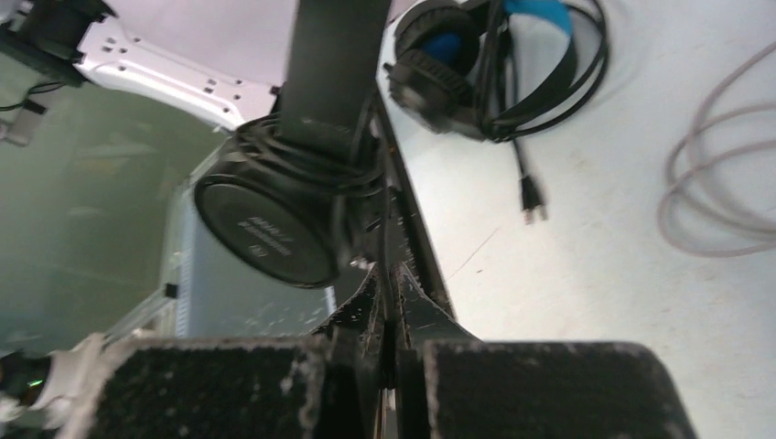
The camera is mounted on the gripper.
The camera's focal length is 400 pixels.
Q: Right or left: which way to slide the gripper toward the thin headphones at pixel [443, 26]?
A: Right.
Q: What is the projected distance from the fingertips to the thin headphones along the approach direction (centimeters)?
A: 34.2 centimetres.
